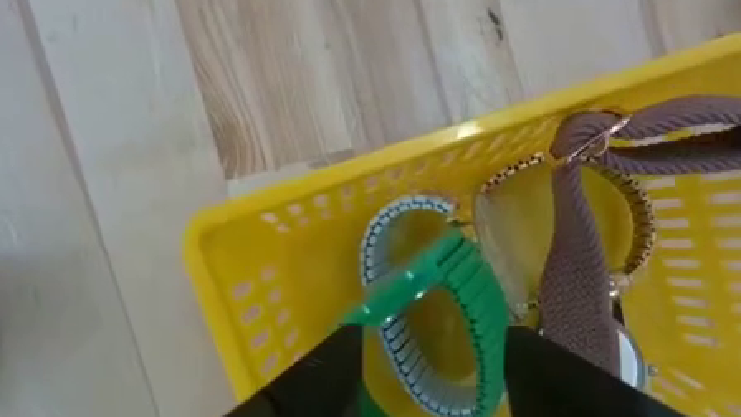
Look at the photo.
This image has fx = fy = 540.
- The green-banded watch at pixel (434,361) within 5 inches of the fingers' ends? Return JSON.
- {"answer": true}
